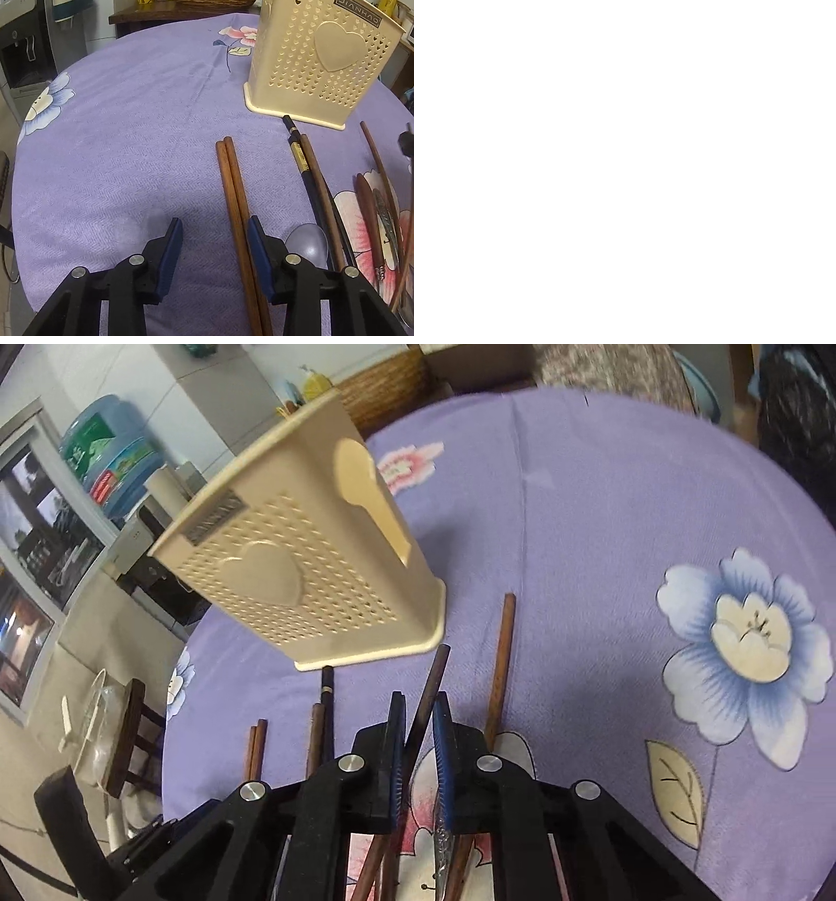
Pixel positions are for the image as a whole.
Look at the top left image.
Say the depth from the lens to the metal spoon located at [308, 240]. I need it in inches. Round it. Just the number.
4
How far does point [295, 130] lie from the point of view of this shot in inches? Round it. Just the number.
7
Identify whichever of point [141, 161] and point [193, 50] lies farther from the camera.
point [193, 50]
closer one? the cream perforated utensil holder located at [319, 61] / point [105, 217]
point [105, 217]
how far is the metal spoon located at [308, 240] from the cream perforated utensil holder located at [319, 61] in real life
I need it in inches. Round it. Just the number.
6
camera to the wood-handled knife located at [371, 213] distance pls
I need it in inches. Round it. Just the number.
5
